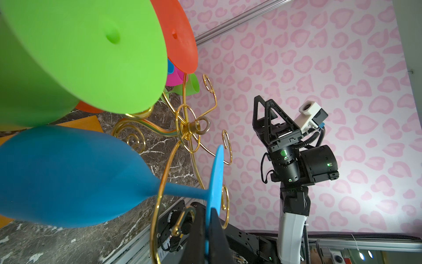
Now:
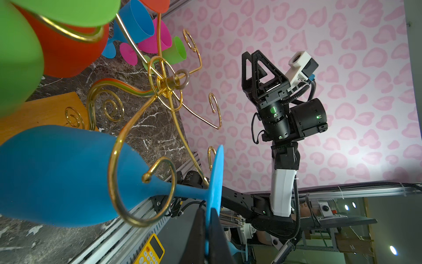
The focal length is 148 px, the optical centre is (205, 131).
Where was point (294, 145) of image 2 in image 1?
[304, 190]
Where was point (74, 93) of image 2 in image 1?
[95, 117]
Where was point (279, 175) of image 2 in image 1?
[288, 219]
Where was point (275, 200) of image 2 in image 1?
[283, 246]
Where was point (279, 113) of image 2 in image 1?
[289, 157]
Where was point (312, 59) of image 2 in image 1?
[321, 109]
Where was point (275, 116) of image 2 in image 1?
[286, 159]
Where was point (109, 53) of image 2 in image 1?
hidden
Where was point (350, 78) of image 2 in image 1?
[357, 121]
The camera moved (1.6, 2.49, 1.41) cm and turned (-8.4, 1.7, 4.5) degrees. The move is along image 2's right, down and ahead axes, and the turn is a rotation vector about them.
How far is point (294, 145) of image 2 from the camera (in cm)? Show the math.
Match in image 1: (304, 190)
Lens distortion: small, but non-square pixels can throw off triangulation
Depth ≈ 36.1 cm
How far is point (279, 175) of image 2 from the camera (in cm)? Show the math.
Match in image 1: (288, 219)
Lens distortion: small, but non-square pixels can throw off triangulation
Depth ≈ 39.4 cm
